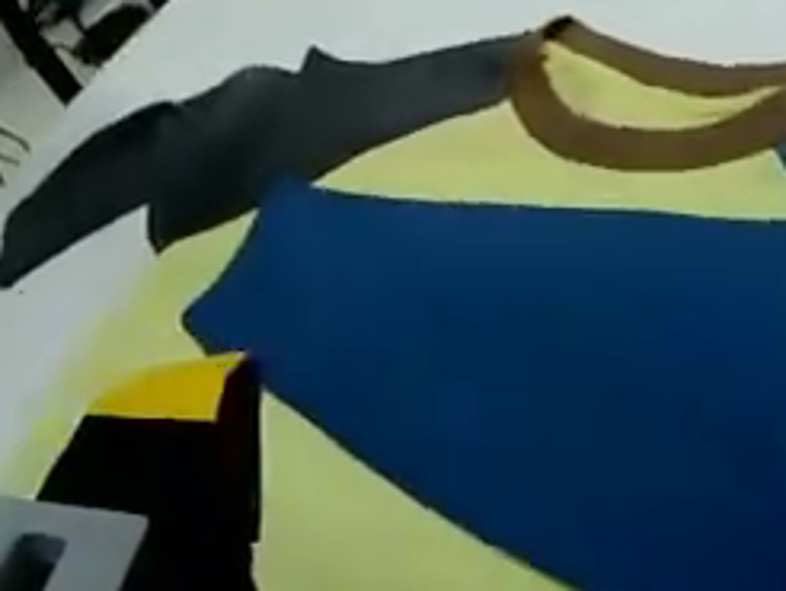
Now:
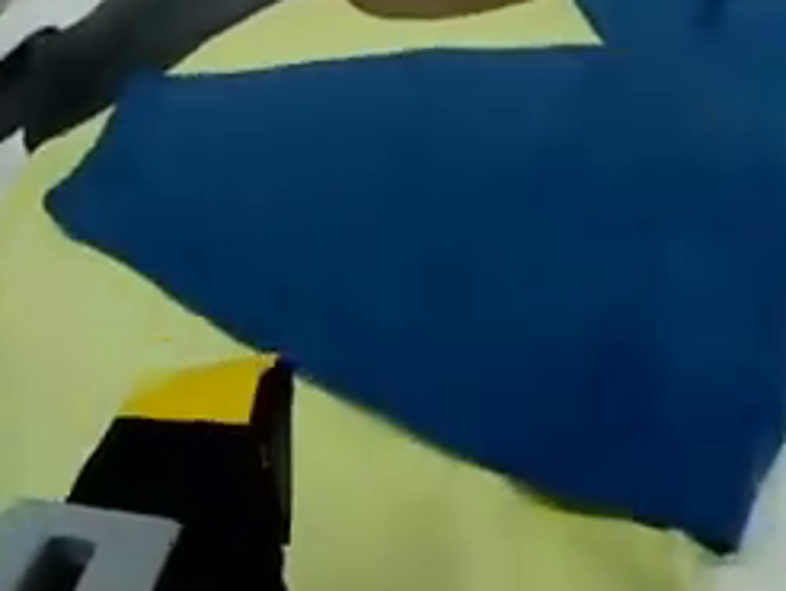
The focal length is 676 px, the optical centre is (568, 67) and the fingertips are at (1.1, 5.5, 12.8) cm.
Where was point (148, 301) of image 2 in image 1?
[308, 446]
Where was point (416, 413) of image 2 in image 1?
[609, 586]
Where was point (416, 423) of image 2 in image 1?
out of view
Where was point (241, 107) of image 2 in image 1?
[406, 238]
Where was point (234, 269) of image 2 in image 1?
[398, 415]
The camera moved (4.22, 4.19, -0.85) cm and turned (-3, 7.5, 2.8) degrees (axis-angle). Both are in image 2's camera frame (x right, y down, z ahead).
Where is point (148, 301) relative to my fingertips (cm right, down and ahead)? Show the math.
In image 1: (308, 446)
Lens distortion: too large to triangulate
Estimated depth ≈ 18.9 cm
Right of the camera ≈ -14.4 cm
Down from the camera ≈ 8.0 cm
Offset = (right, down, depth) - fingertips = (-14.4, 8.0, 18.9) - (1.1, 5.5, 12.8) = (-15.5, 2.5, 6.1) cm
Between the fingers? no
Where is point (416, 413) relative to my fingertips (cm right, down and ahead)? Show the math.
In image 1: (609, 586)
Lens distortion: too large to triangulate
Estimated depth ≈ 14.6 cm
Right of the camera ≈ -3.7 cm
Down from the camera ≈ 8.4 cm
Offset = (right, down, depth) - fingertips = (-3.7, 8.4, 14.6) - (1.1, 5.5, 12.8) = (-4.8, 2.9, 1.8) cm
Between the fingers? no
